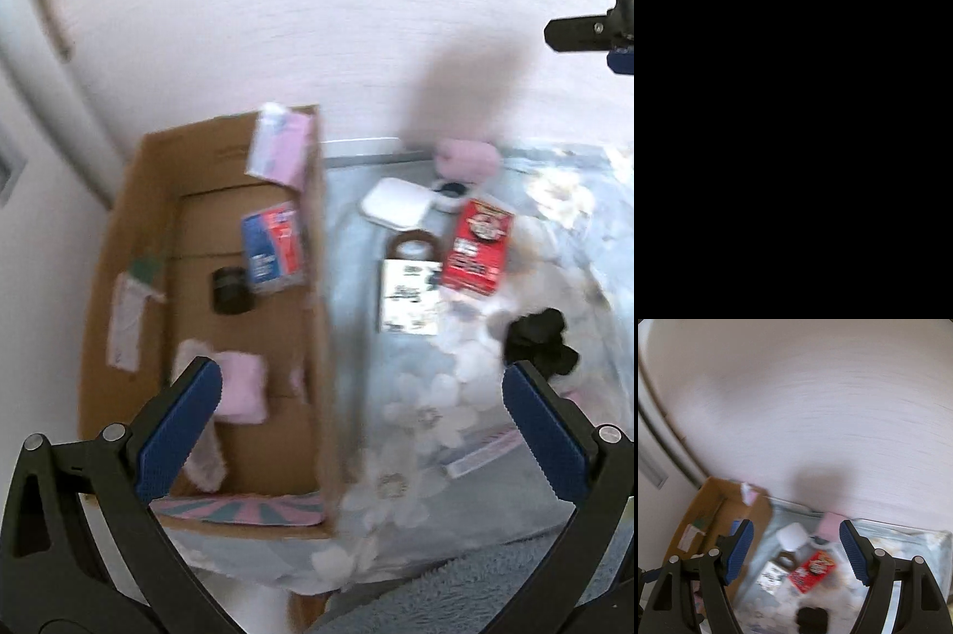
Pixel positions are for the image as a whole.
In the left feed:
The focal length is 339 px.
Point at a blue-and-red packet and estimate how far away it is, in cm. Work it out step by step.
Position in the image: (275, 247)
Edge pixels: (268, 208), (278, 291)
Size in pixels = √((278 − 268)² + (291 − 208)²) = 84 px
Physical size ≈ 7.9 cm
Distance = focal length × physical size ÷ size in pixels = 339 × 7.9 ÷ 84 = 31.9 cm
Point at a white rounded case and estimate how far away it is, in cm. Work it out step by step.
Position in the image: (395, 203)
Edge pixels: (367, 192), (426, 215)
Size in pixels = √((426 − 367)² + (215 − 192)²) = 63 px
Physical size ≈ 6.8 cm
Distance = focal length × physical size ÷ size in pixels = 339 × 6.8 ÷ 63 = 36.6 cm
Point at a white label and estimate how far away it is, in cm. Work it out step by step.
Position in the image: (410, 280)
Edge pixels: (407, 334), (411, 260)
Size in pixels = √((411 − 407)² + (334 − 260)²) = 74 px
Physical size ≈ 6.8 cm
Distance = focal length × physical size ÷ size in pixels = 339 × 6.8 ÷ 74 = 31.2 cm
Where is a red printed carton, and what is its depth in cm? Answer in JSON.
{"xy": [479, 247], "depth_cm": 30.9}
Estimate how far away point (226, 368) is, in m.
0.252
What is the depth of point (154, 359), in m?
0.257
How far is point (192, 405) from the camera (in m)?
0.085
